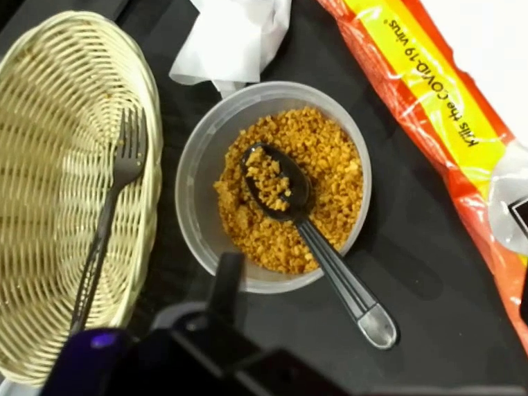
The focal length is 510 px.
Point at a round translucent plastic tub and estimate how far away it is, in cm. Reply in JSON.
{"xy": [199, 185], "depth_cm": 31.7}
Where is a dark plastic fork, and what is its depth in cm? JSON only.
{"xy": [105, 213], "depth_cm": 33.9}
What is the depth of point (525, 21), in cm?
22.9
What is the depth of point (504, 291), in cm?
24.0
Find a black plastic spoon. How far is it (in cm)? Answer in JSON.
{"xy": [326, 250], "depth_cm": 28.4}
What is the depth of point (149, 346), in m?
0.113
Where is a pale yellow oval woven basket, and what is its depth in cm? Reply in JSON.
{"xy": [30, 198], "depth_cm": 37.4}
